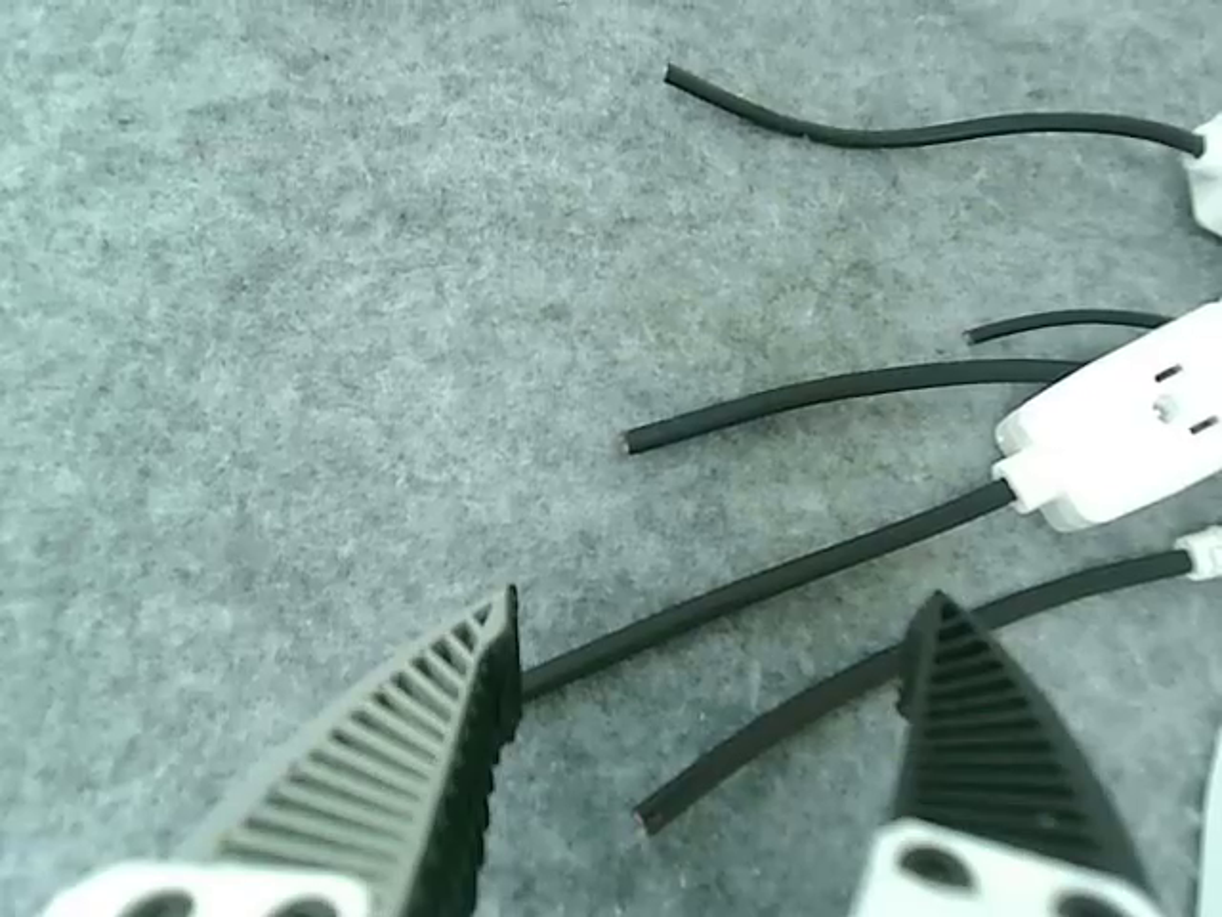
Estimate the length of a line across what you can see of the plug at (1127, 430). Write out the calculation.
Real span ≈ 3.0 cm
Opposite edges: (1094, 362), (1162, 499)
Span in pixels = √((1162 - 1094)² + (499 - 362)²) = 153 px
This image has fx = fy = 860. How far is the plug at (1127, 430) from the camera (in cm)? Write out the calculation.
Distance from the camera = focal length · real span / span in pixels = 860 · 3.0 / 153 = 16.9 cm
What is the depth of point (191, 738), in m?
0.16
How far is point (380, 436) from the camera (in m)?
0.17
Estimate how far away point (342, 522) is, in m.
0.17
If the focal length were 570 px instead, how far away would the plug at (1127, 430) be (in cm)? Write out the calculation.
Distance from the camera = focal length · real span / span in pixels = 570 · 3.0 / 153 = 11.2 cm
